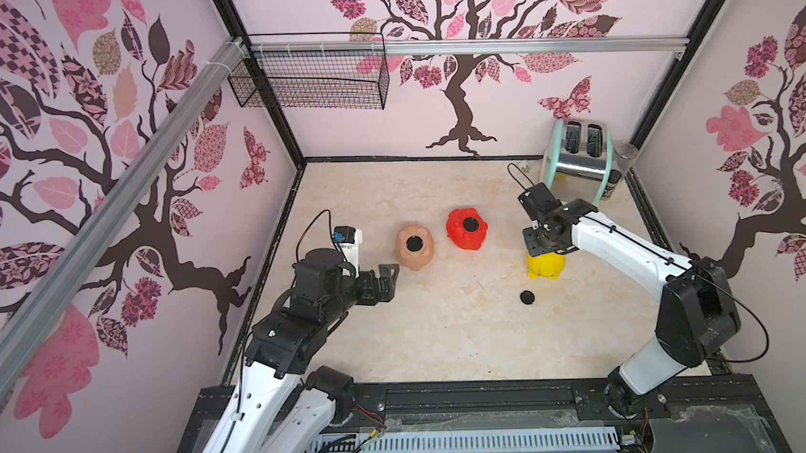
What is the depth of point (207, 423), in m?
0.731
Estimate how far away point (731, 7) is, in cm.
84.7
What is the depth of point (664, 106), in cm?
108.4
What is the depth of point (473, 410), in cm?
75.2
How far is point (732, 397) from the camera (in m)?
0.774
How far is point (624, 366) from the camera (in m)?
0.645
